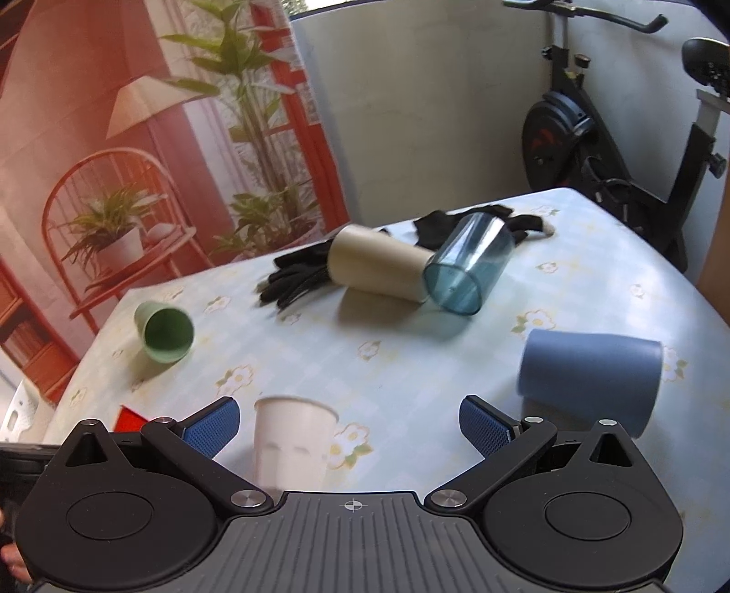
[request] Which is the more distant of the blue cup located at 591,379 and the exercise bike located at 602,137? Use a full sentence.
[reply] Comparing how far the blue cup located at 591,379 and the exercise bike located at 602,137 are from the camera, the farther is the exercise bike.
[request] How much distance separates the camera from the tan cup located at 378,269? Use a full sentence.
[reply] The camera sees the tan cup located at 378,269 at a depth of 0.346 metres.
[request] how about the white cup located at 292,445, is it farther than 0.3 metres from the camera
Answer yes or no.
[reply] no
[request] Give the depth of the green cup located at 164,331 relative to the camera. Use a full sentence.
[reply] The estimated depth of the green cup located at 164,331 from the camera is 0.393 metres.
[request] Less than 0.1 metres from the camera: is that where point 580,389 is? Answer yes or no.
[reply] no
